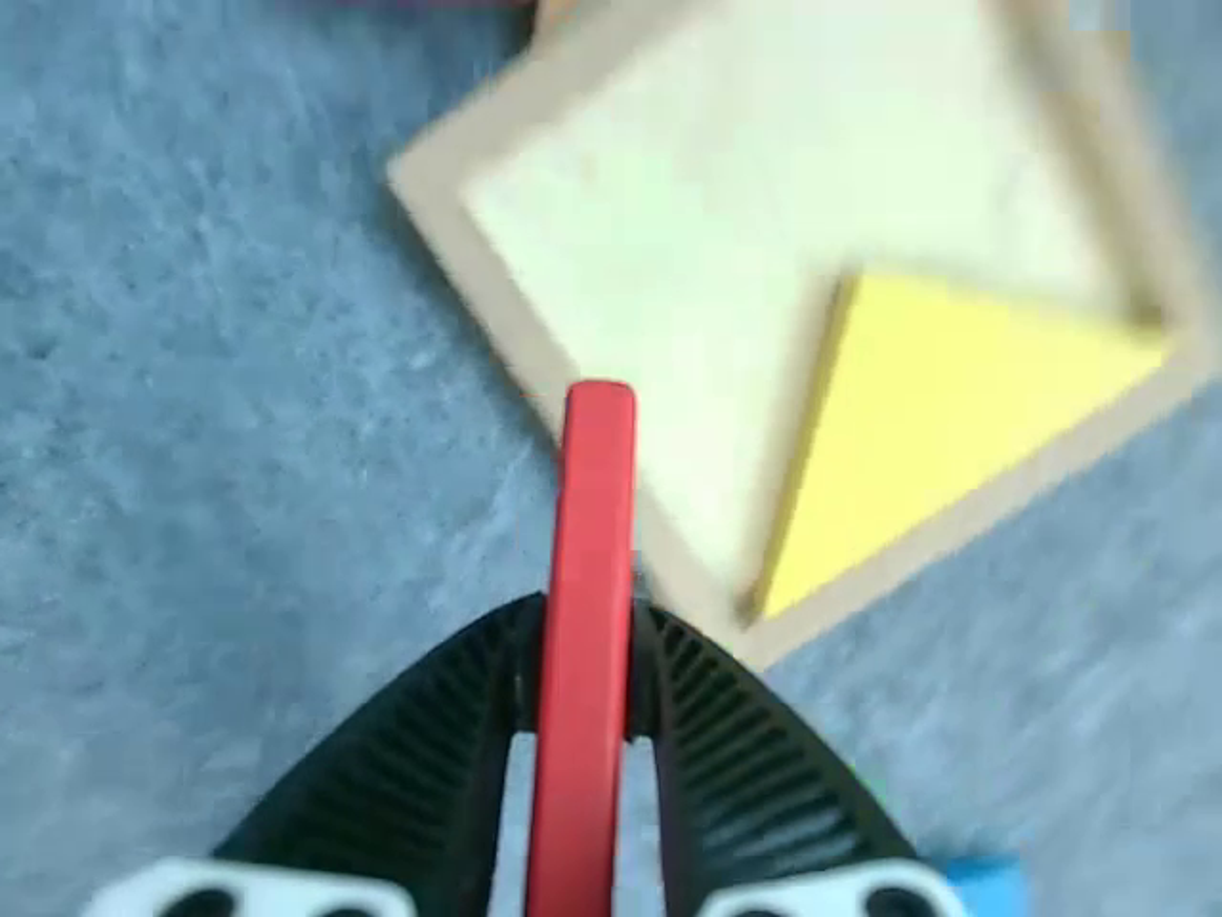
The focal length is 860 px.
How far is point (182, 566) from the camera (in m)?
0.173
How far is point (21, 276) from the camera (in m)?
0.156
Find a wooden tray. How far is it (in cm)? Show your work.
Pixel: (506, 287)
Edges: (538, 415), (1125, 36)
Size in the image = √((1125 − 538)² + (415 − 36)²) = 699 px
Physical size ≈ 12.9 cm
Depth = focal length × physical size / size in the image = 860 × 12.9 / 699 = 15.9 cm
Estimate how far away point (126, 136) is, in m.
0.150
